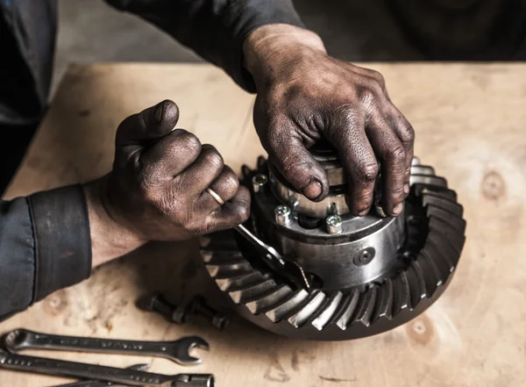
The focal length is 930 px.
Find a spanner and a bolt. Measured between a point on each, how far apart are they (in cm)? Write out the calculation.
Spanner: at (107, 345), depth ~ 72.1 cm
Bolt: at (163, 308), depth ~ 73.8 cm
Offset across the image ~ 4.9 cm
Depth offset = 73.8 - 72.1 = 1.7 cm
Distance = sqrt(offset across the image**2 + depth offset**2) = sqrt(4.9**2 + 1.7**2) = 5.2 cm
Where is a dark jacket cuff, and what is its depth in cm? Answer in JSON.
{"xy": [60, 239], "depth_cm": 72.9}
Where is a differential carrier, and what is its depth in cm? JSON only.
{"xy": [338, 255], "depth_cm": 67.9}
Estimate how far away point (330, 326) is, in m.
0.66
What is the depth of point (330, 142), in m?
0.68
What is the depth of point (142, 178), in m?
0.67
